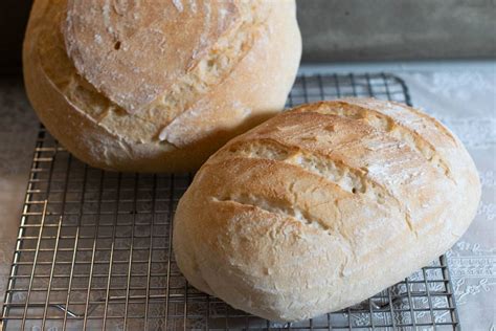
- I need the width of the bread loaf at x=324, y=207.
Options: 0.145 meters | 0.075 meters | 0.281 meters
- 0.145 meters
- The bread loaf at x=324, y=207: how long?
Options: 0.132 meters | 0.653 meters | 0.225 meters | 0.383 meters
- 0.225 meters
